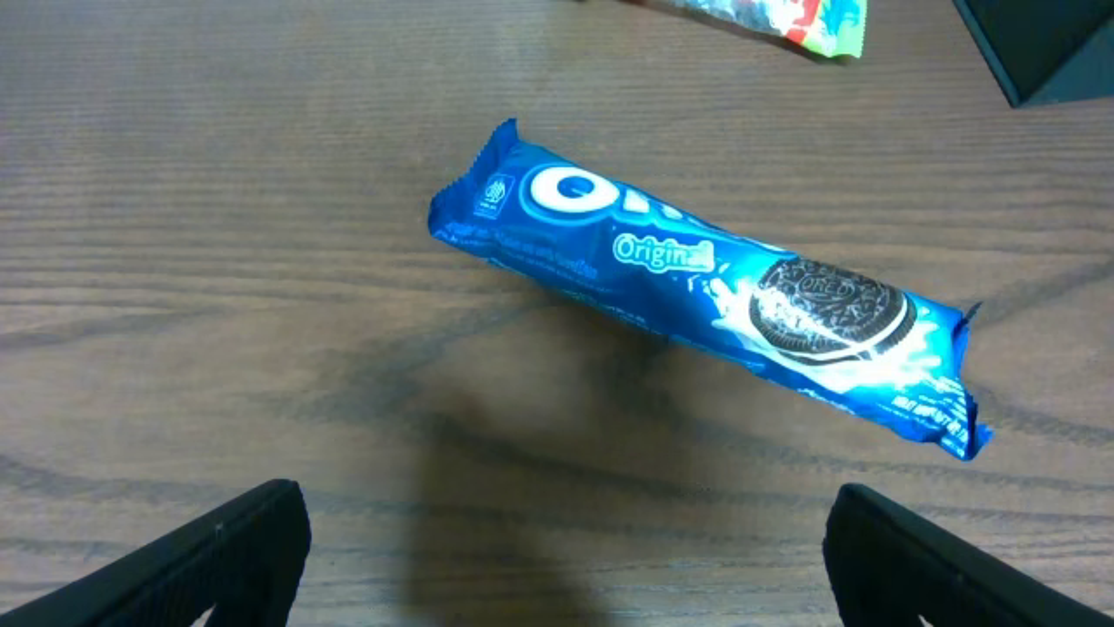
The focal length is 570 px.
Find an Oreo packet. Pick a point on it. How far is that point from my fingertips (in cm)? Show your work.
Where the fingertips would meet: at (555, 515), depth ≈ 9.5 cm
Oreo packet: at (845, 338), depth ≈ 16.6 cm
Forward = object depth - fingertip depth = 16.6 - 9.5 = 7.1 cm
Right of the fingertips ≈ 8.5 cm
Down from the fingertips ≈ -2.7 cm
Distance = sqrt(forward^2 + right^2 + down^2) = sqrt(7.1^2 + 8.5^2 + (-2.7)^2) = 11.4 cm
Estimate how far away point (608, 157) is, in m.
0.24
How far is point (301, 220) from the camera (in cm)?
23.1
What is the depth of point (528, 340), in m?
0.21
